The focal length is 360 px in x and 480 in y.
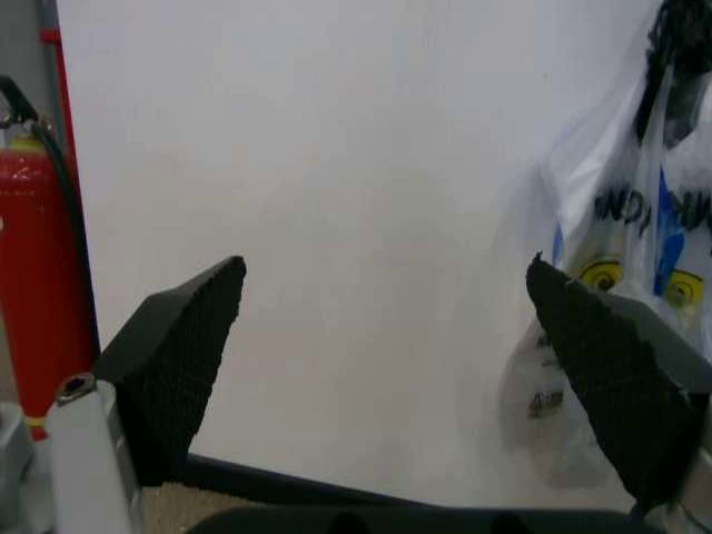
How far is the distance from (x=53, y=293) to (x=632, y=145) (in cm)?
84.5

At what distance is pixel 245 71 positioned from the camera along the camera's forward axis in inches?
19.05

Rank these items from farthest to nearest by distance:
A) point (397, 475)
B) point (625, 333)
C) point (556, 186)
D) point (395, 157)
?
point (397, 475), point (395, 157), point (556, 186), point (625, 333)

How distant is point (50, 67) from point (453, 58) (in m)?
0.65

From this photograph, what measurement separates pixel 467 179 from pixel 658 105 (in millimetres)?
210

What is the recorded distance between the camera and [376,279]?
52.1cm

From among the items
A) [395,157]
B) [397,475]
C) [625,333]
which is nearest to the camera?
[625,333]

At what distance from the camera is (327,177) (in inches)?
19.66

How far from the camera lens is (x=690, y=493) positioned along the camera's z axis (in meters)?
0.07

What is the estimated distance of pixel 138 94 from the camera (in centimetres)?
51.1

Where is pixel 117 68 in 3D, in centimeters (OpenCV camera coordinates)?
(-33.3, -21.4, 50.7)

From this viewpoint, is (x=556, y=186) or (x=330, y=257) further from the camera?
(x=330, y=257)

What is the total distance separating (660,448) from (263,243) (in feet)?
1.65

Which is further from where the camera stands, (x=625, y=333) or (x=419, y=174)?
(x=419, y=174)

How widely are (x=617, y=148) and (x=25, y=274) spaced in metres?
0.83

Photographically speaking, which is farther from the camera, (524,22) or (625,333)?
(524,22)

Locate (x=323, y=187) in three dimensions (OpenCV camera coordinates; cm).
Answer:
(-4.2, -8.6, 50.4)

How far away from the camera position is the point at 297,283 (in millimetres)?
539

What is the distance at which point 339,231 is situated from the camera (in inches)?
20.21

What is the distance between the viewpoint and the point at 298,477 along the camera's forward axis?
0.61 meters

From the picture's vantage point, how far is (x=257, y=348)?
57.3 centimetres

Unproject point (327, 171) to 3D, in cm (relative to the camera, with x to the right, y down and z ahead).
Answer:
(-3.5, -10.1, 49.8)

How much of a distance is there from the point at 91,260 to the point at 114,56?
0.24m
